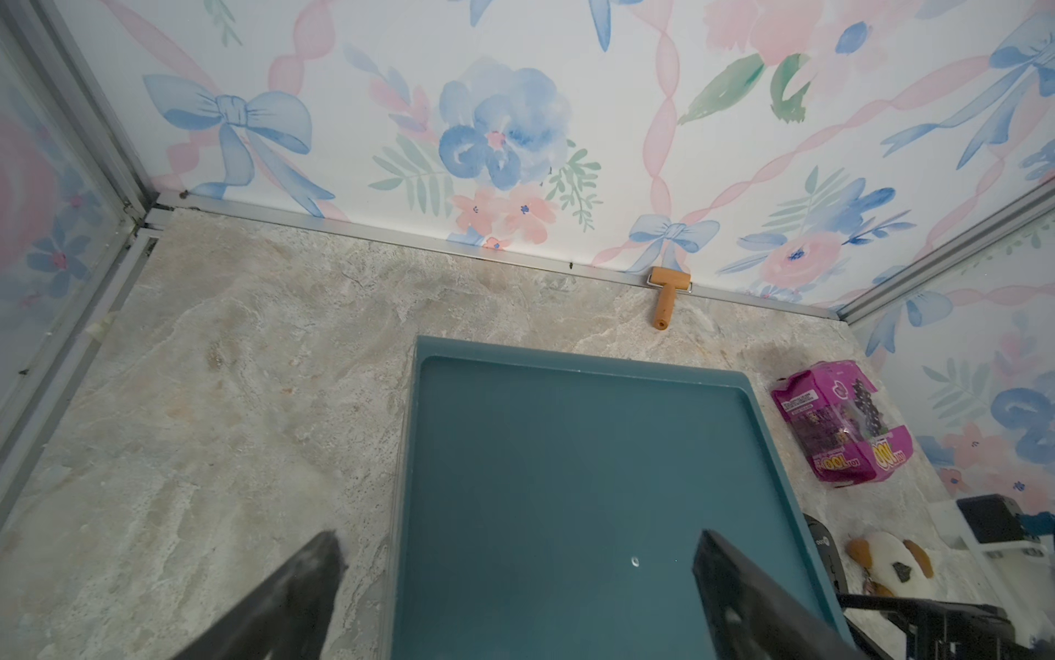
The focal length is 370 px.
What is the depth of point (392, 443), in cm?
35.6
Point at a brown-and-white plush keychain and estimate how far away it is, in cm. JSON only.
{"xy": [886, 556], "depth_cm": 44.9}
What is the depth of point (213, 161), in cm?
41.0
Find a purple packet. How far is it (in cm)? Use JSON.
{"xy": [839, 422], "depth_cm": 48.9}
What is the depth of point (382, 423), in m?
0.363
